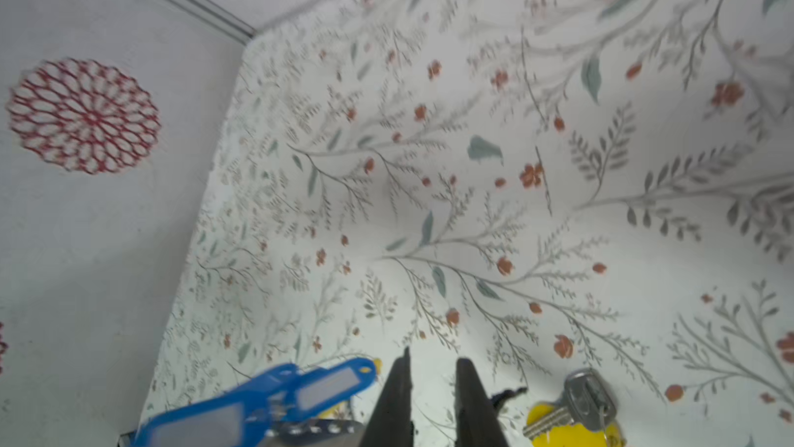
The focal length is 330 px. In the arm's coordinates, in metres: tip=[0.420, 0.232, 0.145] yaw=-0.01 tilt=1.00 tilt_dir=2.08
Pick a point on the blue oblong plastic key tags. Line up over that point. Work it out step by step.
Blue oblong plastic key tags: pixel (195, 443)
Going straight down, the gripper lands at: (567, 347)
Error right in the image ~ -0.103 m
Error up in the image ~ -0.028 m
Image right, in the arm's axes = (cos(yaw), sin(yaw)) = (cos(-0.01), sin(-0.01)) = (1.000, -0.010)
Image up, in the arm's axes = (-sin(yaw), cos(yaw)) = (0.010, 1.000)
Move = error right * image right + error up * image up = -0.103 * (1.000, -0.010) + (-0.028) * (0.010, 1.000) = (-0.103, -0.027) m
New position = tip + move = (0.420, 0.232) + (-0.103, -0.027) = (0.317, 0.205) m
Distance to move = sqrt((-0.103)**2 + (-0.027)**2) = 0.106 m
Lined up already (within 0.02 m)? 0.106 >= 0.02, so no
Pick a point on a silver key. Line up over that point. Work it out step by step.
Silver key: pixel (586, 398)
Going straight down, the gripper lands at: (567, 347)
Error right in the image ~ 0.007 m
Error up in the image ~ -0.023 m
Image right, in the arm's axes = (cos(yaw), sin(yaw)) = (cos(-0.01), sin(-0.01)) = (1.000, -0.010)
Image up, in the arm's axes = (-sin(yaw), cos(yaw)) = (0.010, 1.000)
Move = error right * image right + error up * image up = 0.007 * (1.000, -0.010) + (-0.023) * (0.010, 1.000) = (0.007, -0.023) m
New position = tip + move = (0.420, 0.232) + (0.007, -0.023) = (0.427, 0.209) m
Distance to move = sqrt(0.007**2 + (-0.023)**2) = 0.024 m
Lined up already (within 0.02 m)? 0.024 >= 0.02, so no
